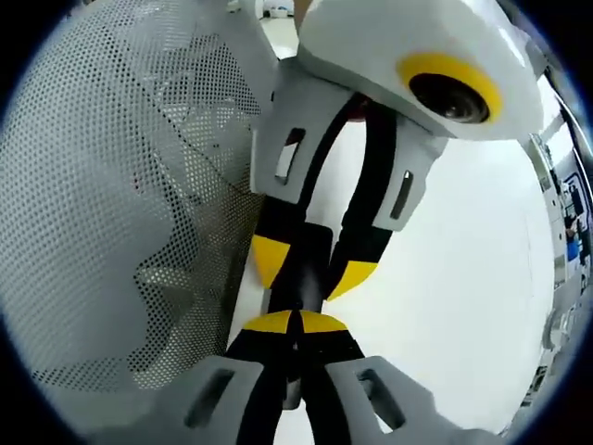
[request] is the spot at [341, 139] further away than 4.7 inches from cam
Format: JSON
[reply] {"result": true}
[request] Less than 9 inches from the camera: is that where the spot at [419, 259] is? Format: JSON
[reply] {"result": true}
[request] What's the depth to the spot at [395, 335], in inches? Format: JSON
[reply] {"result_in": 5.3}
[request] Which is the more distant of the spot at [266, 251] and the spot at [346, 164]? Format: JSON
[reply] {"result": "spot at [346, 164]"}
